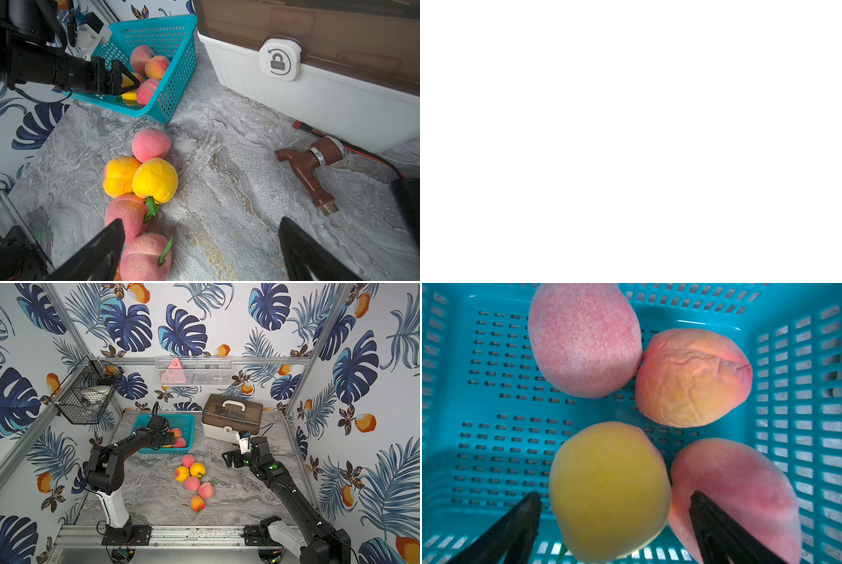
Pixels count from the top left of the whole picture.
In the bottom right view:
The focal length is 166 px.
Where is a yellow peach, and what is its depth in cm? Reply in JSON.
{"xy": [609, 491], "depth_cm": 7.9}
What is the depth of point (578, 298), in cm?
8.5
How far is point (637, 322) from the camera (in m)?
0.099
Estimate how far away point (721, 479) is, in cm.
9.8
